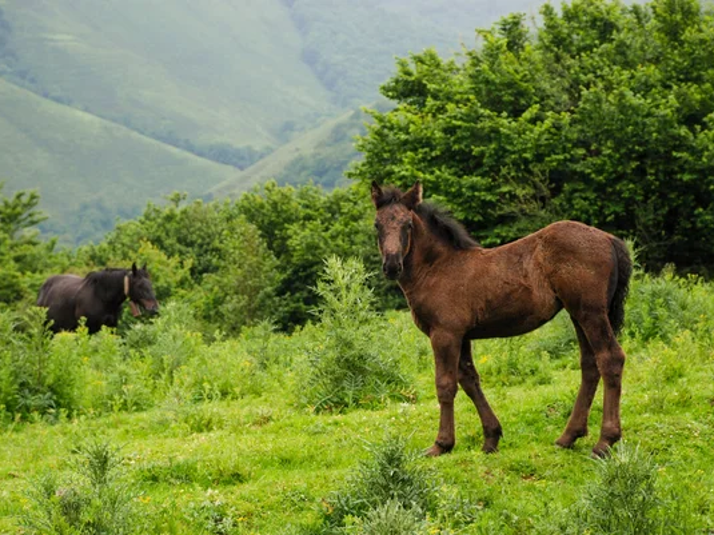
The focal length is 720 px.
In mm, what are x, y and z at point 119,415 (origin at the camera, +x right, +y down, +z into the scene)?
(-3880, 2419, 11701)

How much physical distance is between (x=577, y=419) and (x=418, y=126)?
81.0ft

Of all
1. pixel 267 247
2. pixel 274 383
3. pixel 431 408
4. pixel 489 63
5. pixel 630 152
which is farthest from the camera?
pixel 267 247

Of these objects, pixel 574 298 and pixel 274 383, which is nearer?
pixel 574 298

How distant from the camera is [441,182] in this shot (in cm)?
2840

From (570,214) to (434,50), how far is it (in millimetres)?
13563

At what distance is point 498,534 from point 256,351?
983 centimetres

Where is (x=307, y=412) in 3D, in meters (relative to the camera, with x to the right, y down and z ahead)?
(-0.72, 2.11, 10.43)

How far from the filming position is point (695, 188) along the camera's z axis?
2610 centimetres

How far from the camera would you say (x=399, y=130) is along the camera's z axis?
32232 millimetres

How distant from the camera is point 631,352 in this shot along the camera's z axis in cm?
1207

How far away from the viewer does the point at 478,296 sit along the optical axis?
7.62 meters

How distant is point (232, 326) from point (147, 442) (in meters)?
25.7

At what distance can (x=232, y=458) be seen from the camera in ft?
26.4

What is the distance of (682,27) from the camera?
28.7m

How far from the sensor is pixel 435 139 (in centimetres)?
2988

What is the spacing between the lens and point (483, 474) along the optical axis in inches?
285

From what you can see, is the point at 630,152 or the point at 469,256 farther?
the point at 630,152

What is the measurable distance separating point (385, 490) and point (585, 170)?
73.6 feet

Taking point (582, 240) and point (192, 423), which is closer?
point (582, 240)

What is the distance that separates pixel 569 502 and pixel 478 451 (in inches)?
58.2

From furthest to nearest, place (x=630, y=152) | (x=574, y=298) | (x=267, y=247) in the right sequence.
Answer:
(x=267, y=247), (x=630, y=152), (x=574, y=298)

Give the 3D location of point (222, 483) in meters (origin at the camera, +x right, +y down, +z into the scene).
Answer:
(-1.46, 2.34, 7.75)
